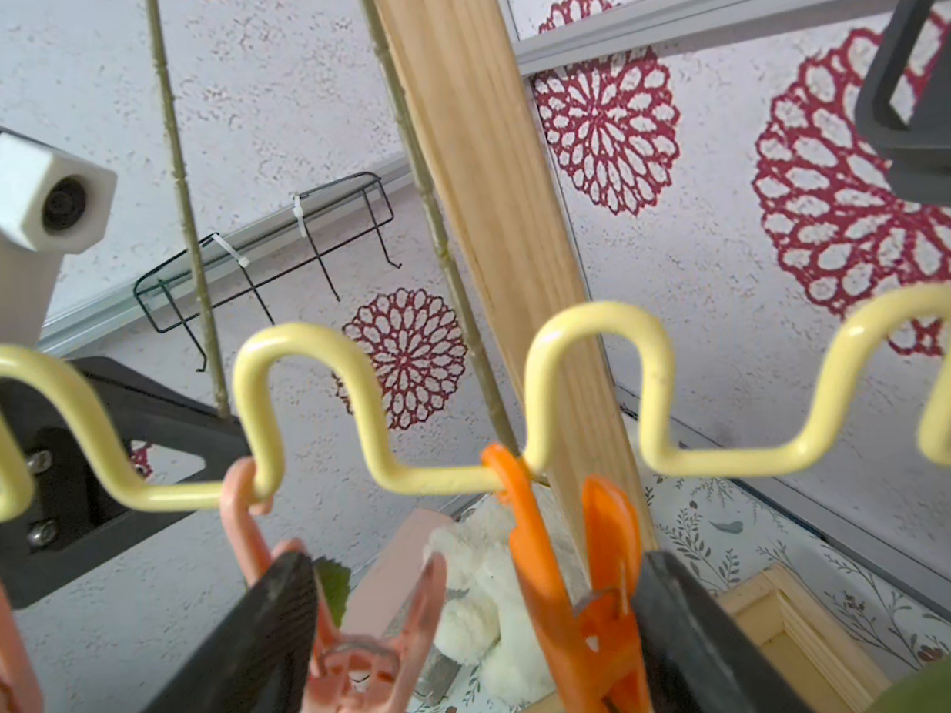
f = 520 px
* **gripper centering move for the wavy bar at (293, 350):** left: 2.8 centimetres, up: 4.5 centimetres
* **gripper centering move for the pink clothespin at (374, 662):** left: 2.1 centimetres, down: 2.2 centimetres
